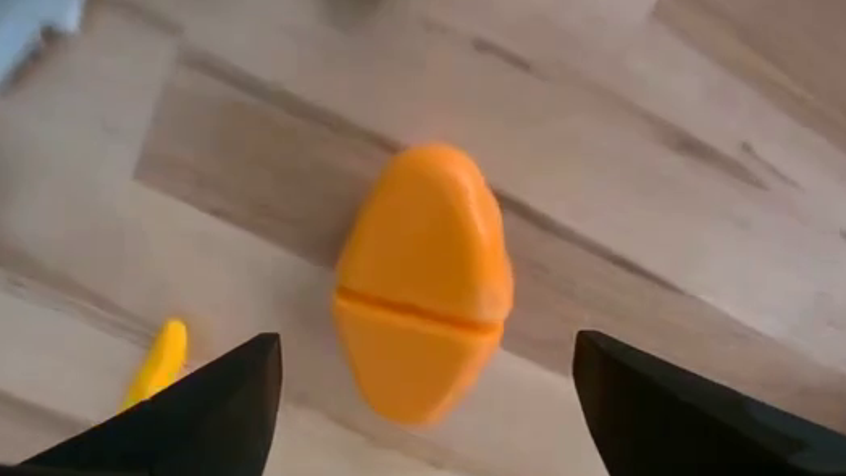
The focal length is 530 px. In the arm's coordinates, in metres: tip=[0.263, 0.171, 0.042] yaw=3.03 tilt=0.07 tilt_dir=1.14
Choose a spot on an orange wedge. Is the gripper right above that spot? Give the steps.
Orange wedge: pixel (422, 288)
Where the gripper would land: (430, 315)
Gap right in the picture: about -0.003 m
Gap up in the picture: about 0.007 m
Picture right, in the arm's axes = (cos(yaw), sin(yaw)) = (cos(3.03), sin(3.03)) = (-0.994, 0.111)
Picture up, in the arm's axes = (-sin(yaw), cos(yaw)) = (-0.111, -0.994)
Move = gap right * picture right + gap up * picture up = -0.003 * (-0.994, 0.111) + 0.007 * (-0.111, -0.994) = (0.002, -0.007) m
Target = tip + move = (0.263, 0.171) + (0.002, -0.007) = (0.265, 0.164) m
Distance to move = sqrt(0.002^2 + (-0.007)^2) = 0.007 m
Lined up (within 0.02 m)? 0.007 < 0.02, so yes
